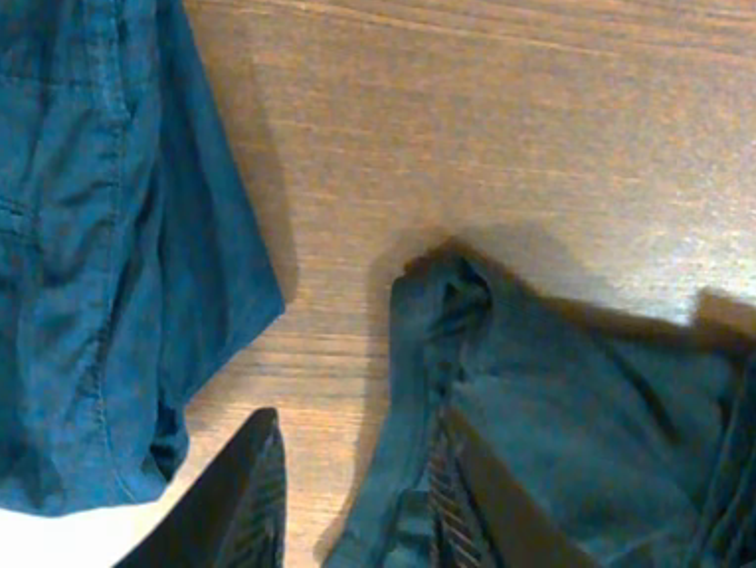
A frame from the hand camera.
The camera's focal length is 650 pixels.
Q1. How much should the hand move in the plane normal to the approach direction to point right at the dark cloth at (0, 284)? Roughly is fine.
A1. Left by 15 cm and down by 7 cm

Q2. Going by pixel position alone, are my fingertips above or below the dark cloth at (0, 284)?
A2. Below

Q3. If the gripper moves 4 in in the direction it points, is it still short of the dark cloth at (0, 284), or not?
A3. Yes

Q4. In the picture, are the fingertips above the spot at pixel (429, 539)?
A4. Yes

